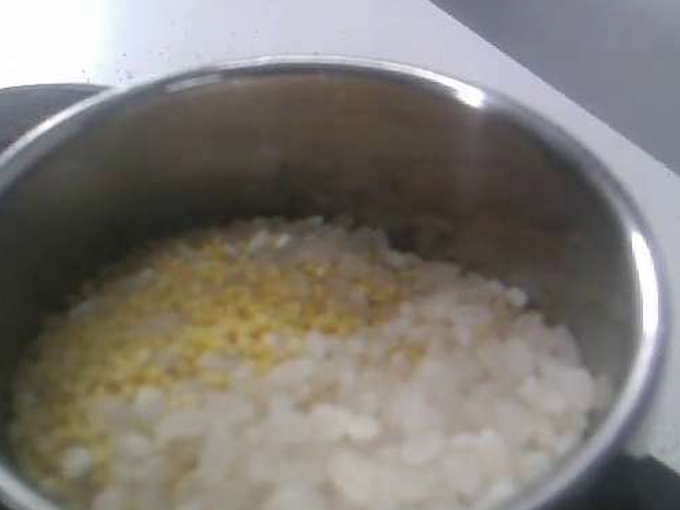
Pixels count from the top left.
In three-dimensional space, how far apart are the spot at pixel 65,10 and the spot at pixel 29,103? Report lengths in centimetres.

Approximately 21.0 cm.

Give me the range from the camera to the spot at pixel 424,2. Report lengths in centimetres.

Approximately 61.1 cm.

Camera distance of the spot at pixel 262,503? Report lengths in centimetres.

Approximately 7.4 cm.

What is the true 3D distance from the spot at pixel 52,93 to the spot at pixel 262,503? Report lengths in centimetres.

Approximately 33.9 cm.

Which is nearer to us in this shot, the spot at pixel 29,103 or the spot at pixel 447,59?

The spot at pixel 29,103.

